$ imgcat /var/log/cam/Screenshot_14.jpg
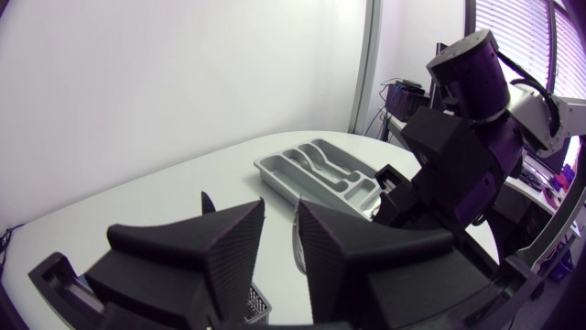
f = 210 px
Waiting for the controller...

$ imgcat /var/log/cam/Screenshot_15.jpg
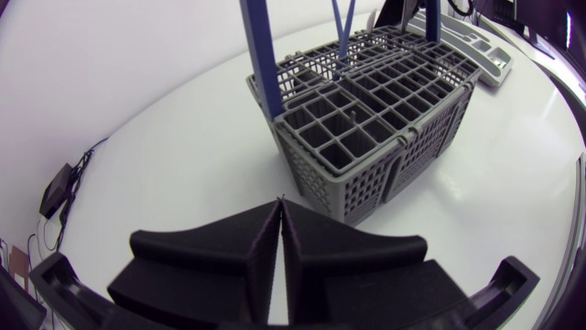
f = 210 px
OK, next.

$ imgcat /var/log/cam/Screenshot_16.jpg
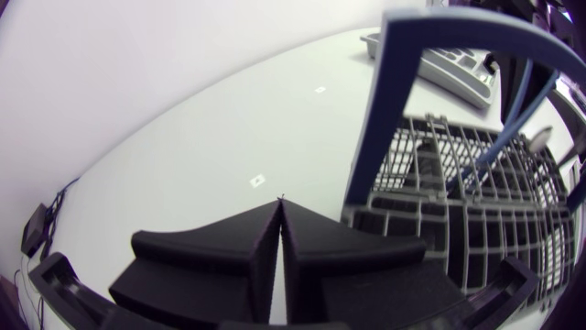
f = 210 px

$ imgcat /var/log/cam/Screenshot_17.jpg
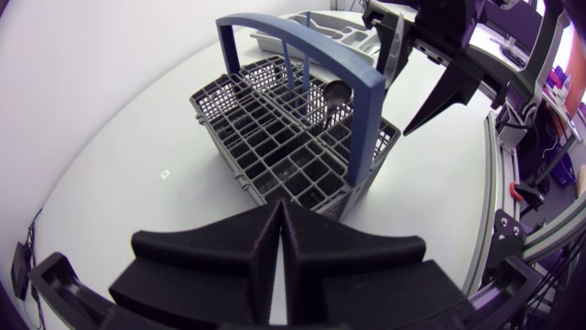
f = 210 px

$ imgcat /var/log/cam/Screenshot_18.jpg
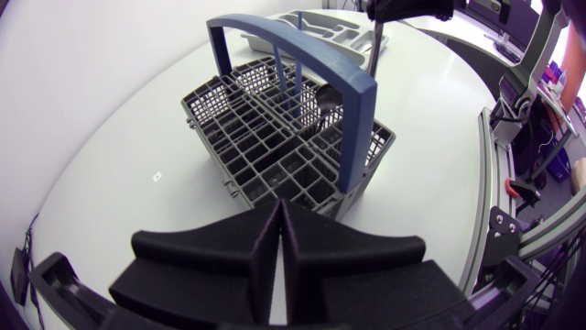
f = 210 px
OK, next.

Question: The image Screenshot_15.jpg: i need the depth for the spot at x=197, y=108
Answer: 42.5 cm.

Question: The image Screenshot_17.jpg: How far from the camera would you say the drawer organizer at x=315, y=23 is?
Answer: 64.9 cm.

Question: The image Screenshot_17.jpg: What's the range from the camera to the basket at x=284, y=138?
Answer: 21.1 cm.

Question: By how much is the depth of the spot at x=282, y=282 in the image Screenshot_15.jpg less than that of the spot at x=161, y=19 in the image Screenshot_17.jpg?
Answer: 29.5 cm.

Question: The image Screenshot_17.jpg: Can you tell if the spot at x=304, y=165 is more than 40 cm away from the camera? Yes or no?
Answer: No.

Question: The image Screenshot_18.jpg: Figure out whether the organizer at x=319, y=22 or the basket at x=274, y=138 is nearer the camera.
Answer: The basket.

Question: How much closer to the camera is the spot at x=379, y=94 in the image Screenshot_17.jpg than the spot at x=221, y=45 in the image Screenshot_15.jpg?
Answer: 41.5 cm.

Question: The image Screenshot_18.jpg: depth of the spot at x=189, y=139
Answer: 36.9 cm.

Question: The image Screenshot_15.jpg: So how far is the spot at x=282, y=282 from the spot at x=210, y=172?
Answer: 18.7 cm.

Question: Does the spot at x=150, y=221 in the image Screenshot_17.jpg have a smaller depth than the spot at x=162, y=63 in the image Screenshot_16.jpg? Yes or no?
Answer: Yes.

